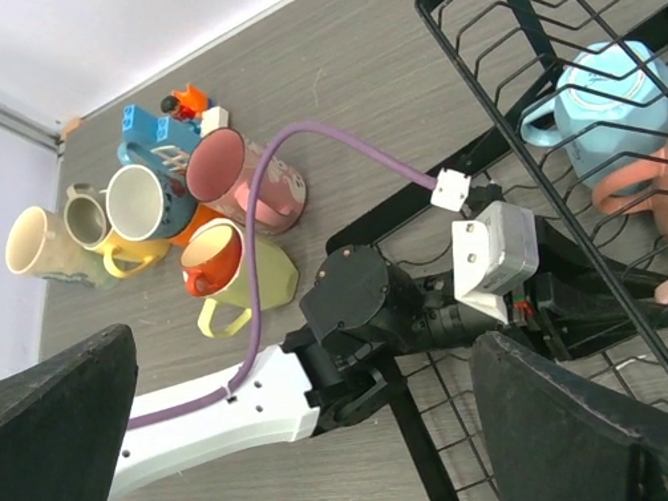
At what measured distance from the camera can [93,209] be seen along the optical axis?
2.358ft

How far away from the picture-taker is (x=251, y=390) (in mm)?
408

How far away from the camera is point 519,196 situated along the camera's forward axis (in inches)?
20.58

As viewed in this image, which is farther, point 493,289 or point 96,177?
point 96,177

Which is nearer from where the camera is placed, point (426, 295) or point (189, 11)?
point (426, 295)

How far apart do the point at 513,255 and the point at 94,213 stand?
0.577 m

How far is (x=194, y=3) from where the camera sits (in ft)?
2.738

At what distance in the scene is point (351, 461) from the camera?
21.81 inches

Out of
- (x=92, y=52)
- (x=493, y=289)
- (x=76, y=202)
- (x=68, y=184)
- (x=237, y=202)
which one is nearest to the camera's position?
(x=493, y=289)

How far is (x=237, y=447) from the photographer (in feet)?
1.362

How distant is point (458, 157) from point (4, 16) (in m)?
0.720

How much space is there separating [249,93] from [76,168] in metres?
0.395

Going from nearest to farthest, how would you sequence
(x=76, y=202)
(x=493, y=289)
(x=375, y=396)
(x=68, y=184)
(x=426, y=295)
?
(x=493, y=289) < (x=426, y=295) < (x=375, y=396) < (x=76, y=202) < (x=68, y=184)

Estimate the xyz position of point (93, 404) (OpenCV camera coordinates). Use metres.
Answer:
(-0.050, 0.032, 0.117)

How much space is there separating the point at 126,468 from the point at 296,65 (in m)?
0.559

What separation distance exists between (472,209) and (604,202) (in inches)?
5.71

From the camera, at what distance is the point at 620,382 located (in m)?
0.431

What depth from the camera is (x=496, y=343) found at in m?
0.134

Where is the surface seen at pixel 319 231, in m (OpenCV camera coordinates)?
(-0.017, -0.021, 0.659)

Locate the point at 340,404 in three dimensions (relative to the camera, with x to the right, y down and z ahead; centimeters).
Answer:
(0.5, 11.6, 42.8)

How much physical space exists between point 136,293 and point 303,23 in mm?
436

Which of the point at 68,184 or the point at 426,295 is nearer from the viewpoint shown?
the point at 426,295

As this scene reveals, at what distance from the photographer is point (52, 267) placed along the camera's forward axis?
738 millimetres
